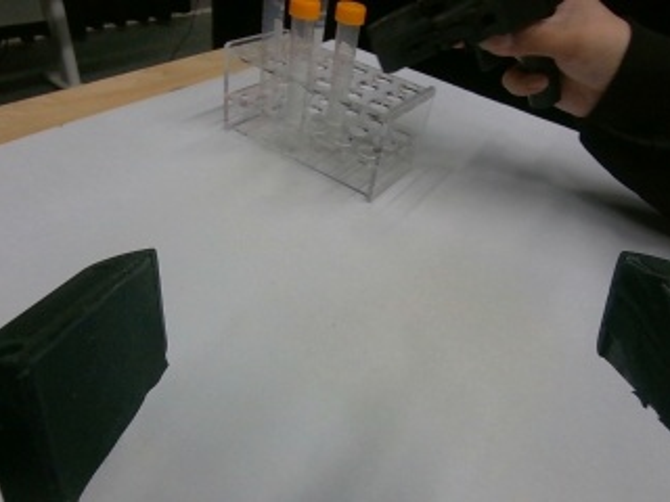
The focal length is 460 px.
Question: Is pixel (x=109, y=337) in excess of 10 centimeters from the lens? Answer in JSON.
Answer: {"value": false}

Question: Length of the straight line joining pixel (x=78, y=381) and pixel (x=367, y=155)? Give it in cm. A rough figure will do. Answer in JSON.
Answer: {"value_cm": 31}

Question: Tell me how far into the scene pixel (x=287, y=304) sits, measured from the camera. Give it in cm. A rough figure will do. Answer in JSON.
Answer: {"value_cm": 27}

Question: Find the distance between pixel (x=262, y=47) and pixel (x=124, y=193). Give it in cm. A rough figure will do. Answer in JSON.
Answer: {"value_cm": 17}

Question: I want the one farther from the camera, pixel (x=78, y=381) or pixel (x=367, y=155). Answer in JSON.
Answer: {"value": "pixel (x=367, y=155)"}

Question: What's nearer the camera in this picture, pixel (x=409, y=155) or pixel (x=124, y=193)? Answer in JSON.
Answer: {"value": "pixel (x=124, y=193)"}

